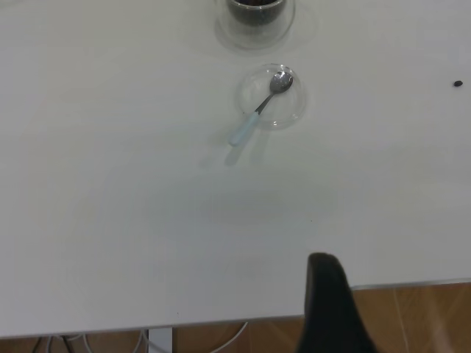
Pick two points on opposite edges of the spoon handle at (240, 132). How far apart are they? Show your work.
True size ≈ 5.1 cm
Edges: (229, 144), (258, 115)
Apparent size = √((258 − 229)² + (144 − 115)²) = 41 px
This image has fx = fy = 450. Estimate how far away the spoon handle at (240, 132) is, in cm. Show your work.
Distance = focal length × true size / apparent size = 450 × 5.1 / 41 = 56.0 cm
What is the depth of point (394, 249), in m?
0.477
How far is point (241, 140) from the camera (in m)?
0.537
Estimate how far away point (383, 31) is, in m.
0.603
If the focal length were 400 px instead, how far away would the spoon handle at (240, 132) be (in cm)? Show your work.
Distance = focal length × true size / apparent size = 400 × 5.1 / 41 = 49.8 cm
